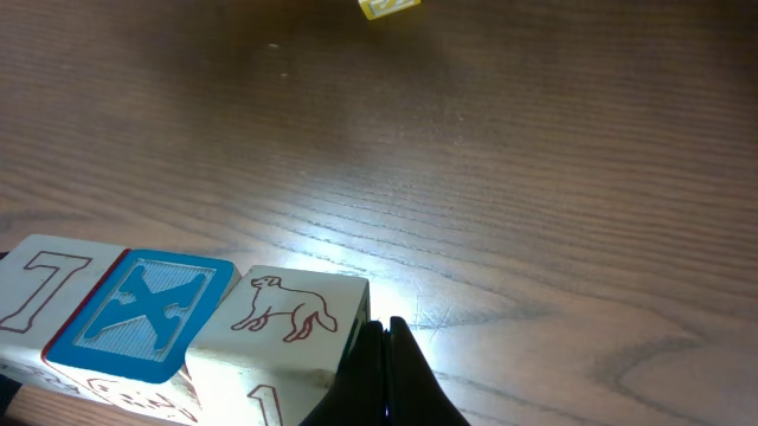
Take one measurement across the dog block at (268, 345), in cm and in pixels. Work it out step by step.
Physical span ≈ 3.3 cm
Opposite edges: (191, 344), (351, 347)
Span in the image = √((351 - 191)² + (347 - 344)²) = 160 px
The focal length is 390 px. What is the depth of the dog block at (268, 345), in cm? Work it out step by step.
Distance = focal length × physical span / span in the image = 390 × 3.3 / 160 = 8.0 cm
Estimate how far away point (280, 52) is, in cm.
22.5
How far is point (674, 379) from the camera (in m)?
0.223
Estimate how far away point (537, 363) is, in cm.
23.5
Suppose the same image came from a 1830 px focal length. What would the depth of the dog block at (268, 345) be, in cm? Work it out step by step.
Distance = focal length × physical span / span in the image = 1830 × 3.3 / 160 = 37.7 cm
